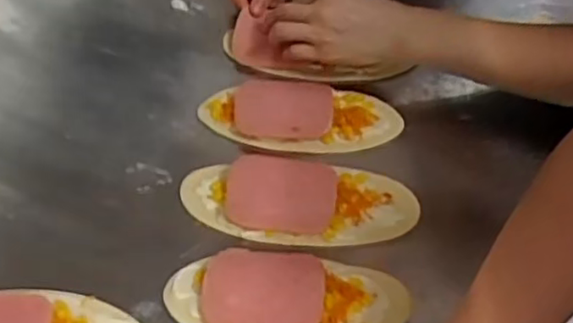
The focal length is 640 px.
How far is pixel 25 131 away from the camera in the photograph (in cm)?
97.2

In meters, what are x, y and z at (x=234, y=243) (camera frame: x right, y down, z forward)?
(-0.044, 0.071, 0.548)

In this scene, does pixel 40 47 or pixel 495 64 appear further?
pixel 40 47

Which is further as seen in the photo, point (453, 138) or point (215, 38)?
point (215, 38)

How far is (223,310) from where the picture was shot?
1.622ft

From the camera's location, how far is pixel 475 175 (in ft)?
2.01

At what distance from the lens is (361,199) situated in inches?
22.43

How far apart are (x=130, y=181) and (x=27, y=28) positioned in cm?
43.3

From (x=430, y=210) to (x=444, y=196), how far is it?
0.067ft

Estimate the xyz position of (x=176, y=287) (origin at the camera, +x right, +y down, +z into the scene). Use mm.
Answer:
(-90, 104, 522)

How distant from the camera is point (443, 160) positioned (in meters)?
0.62

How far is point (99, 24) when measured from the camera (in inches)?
29.30

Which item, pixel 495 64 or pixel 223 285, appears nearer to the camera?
pixel 223 285

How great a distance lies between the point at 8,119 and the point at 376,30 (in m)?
0.60

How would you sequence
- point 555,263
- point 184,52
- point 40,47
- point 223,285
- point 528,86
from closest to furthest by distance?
1. point 555,263
2. point 223,285
3. point 528,86
4. point 184,52
5. point 40,47

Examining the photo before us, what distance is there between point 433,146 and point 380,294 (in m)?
0.18

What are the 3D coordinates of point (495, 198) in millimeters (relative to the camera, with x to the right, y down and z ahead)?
(197, 35, 597)

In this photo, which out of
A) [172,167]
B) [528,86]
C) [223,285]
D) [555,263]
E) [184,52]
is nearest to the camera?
[555,263]

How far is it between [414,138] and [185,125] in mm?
230

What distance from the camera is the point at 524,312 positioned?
38.8 cm

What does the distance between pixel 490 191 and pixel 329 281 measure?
197 mm

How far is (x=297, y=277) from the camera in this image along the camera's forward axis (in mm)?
504

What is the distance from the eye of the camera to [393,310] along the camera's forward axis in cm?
51.0
